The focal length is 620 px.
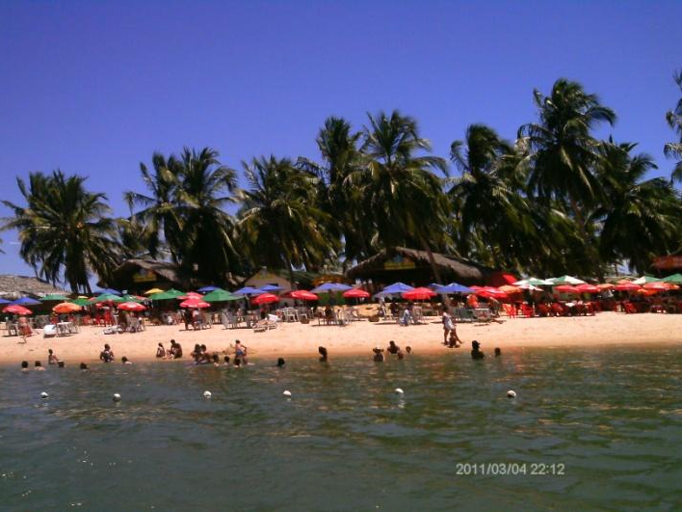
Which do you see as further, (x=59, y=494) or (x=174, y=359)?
(x=174, y=359)

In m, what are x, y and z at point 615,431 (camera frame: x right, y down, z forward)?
(4.49, 2.87, 10.12)

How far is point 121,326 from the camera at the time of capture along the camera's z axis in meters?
28.6

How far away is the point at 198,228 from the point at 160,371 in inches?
912

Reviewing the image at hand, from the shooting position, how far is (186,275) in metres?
41.2

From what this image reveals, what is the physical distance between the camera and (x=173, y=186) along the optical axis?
138ft

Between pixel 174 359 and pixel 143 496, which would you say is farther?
pixel 174 359

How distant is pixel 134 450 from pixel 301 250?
98.2 ft

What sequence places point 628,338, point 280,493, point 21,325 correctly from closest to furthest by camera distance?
point 280,493, point 628,338, point 21,325

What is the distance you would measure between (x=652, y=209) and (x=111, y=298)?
32.6 m

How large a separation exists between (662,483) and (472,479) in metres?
2.35

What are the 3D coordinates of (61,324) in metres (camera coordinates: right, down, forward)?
(-12.93, 3.16, 28.57)

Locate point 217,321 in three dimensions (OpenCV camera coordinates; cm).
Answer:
(-607, 321, 3033)

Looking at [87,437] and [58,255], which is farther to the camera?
[58,255]

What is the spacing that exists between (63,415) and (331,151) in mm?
31468

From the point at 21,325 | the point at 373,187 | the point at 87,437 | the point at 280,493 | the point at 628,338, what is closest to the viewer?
the point at 280,493

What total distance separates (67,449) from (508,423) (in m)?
7.76

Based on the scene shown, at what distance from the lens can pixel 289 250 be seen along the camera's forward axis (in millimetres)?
39128

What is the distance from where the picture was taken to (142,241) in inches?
1824

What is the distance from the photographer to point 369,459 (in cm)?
937

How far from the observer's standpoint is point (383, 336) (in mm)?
23733

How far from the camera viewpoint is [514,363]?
17.5 meters

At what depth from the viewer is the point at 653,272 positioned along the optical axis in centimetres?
4095
